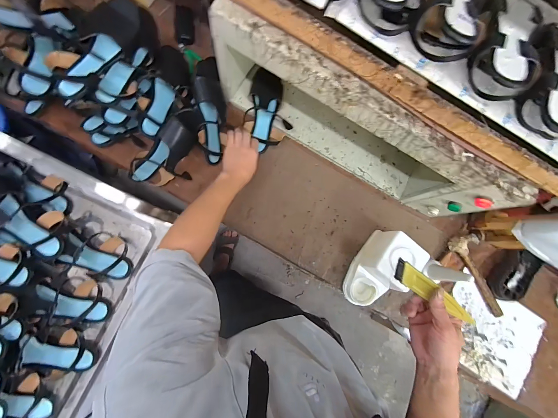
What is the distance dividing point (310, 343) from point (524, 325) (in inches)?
28.09

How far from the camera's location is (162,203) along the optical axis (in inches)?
49.40

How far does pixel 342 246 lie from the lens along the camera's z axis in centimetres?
70.0

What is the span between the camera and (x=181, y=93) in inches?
25.02

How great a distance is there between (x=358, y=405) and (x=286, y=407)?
133 mm

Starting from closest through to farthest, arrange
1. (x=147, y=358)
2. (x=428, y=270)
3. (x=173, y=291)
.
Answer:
(x=147, y=358)
(x=173, y=291)
(x=428, y=270)

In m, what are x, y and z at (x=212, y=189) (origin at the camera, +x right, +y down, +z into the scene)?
(-0.134, -0.038, 0.516)

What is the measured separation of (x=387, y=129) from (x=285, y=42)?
9.55 inches

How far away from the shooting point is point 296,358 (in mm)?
314

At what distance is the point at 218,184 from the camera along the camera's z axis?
1.728 ft

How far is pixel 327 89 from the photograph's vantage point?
0.47m

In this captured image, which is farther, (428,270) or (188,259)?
(428,270)

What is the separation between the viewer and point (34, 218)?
0.54 meters

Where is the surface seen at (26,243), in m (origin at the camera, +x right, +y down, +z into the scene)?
(-0.509, 0.069, 0.517)

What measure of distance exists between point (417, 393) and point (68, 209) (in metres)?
0.80

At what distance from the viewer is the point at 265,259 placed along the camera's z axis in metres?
1.33

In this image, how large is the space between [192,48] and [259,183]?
1.440 feet

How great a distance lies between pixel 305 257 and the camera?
685mm

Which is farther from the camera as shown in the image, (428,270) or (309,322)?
(428,270)

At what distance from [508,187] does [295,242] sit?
451 millimetres

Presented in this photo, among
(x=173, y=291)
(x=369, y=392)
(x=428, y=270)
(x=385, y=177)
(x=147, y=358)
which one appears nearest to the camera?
(x=147, y=358)

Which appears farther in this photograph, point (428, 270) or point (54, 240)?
point (428, 270)

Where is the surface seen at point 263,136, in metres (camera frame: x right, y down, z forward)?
(-0.042, -0.196, 0.692)
